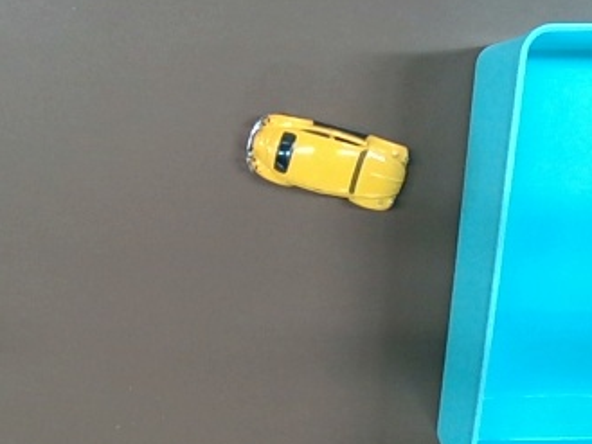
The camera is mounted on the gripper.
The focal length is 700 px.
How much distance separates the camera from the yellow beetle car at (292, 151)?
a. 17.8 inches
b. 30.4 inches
a. 17.8 inches
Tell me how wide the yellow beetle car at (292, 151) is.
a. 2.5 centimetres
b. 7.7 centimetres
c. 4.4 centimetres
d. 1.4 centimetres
c. 4.4 centimetres
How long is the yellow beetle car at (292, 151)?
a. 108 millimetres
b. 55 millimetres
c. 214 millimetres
a. 108 millimetres
